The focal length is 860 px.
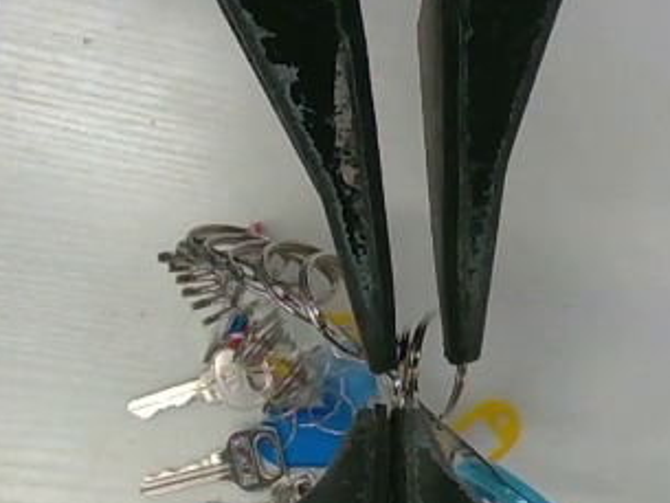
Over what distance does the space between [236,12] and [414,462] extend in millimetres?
61

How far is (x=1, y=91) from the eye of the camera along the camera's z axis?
319 millimetres

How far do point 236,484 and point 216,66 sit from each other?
0.15 meters

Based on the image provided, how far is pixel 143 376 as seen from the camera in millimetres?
312

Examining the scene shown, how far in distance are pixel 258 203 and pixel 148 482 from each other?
10.9 centimetres

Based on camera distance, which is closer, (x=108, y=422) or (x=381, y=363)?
(x=381, y=363)

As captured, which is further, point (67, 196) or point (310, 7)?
point (67, 196)

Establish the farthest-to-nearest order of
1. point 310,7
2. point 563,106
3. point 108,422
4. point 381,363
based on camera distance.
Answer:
point 563,106 → point 108,422 → point 381,363 → point 310,7

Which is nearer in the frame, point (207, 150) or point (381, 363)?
point (381, 363)

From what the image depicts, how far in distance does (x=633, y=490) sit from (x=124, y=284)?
0.21 meters

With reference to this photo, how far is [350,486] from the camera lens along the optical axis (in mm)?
103

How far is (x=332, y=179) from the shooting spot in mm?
120

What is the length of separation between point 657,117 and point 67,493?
0.27m

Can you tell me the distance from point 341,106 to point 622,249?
24.8 centimetres

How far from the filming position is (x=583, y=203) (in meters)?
0.33

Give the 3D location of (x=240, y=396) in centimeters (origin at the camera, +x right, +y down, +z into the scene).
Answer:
(-3.4, 5.3, 31.4)

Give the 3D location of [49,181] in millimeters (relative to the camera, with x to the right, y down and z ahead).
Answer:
(-101, -24, 317)

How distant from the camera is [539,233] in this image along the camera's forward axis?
13.03 inches

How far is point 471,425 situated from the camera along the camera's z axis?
321 mm

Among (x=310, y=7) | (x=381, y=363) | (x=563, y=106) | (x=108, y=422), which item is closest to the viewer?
(x=310, y=7)

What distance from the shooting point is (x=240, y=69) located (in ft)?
1.07

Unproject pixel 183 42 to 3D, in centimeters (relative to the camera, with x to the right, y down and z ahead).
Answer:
(-5.5, -7.6, 32.7)

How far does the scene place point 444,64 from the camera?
0.11m
